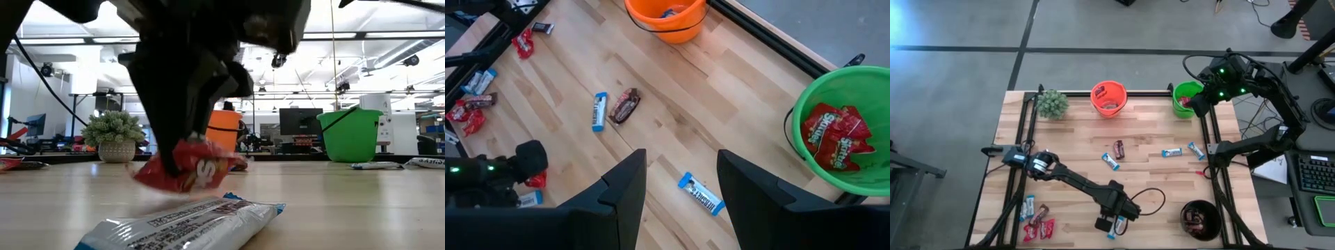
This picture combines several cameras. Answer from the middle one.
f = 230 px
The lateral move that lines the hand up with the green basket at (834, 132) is 26 cm to the right.
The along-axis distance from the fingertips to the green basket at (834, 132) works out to 24 cm.
